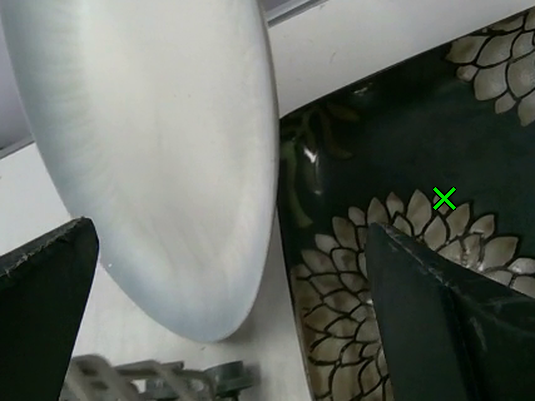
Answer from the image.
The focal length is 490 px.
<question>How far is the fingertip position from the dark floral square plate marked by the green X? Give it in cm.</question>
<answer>16.8 cm</answer>
